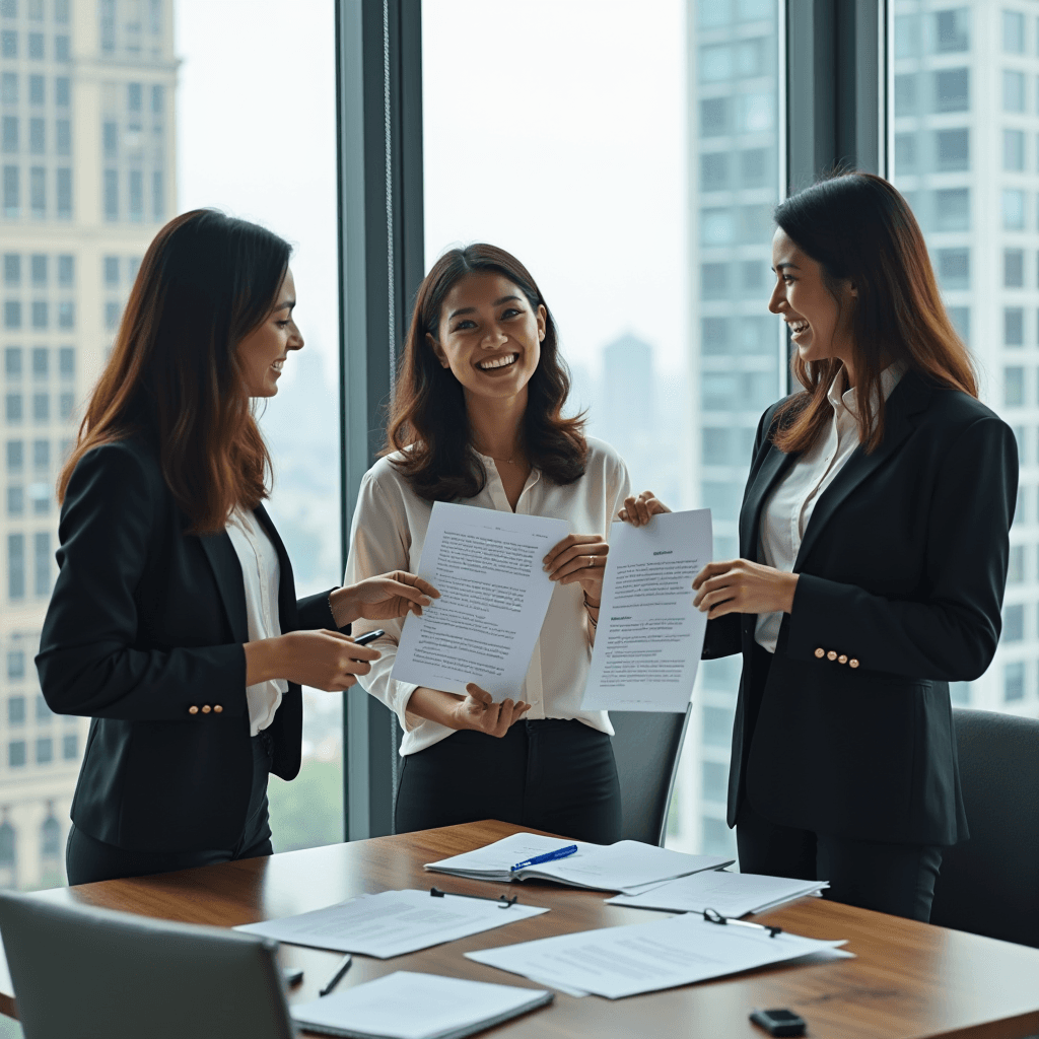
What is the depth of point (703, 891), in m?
1.84
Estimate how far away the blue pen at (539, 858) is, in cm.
202.7
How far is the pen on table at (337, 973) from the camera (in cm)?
153.0
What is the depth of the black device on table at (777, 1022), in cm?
136.2
